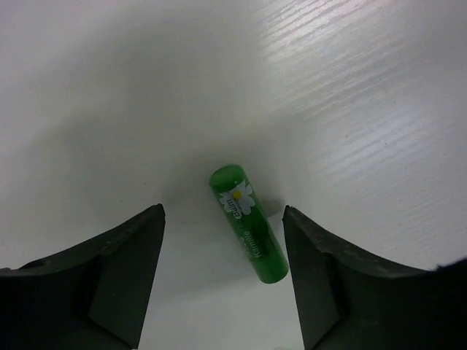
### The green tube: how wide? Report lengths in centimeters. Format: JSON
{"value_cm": 1.8}

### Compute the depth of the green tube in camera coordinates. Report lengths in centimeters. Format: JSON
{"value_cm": 13.5}

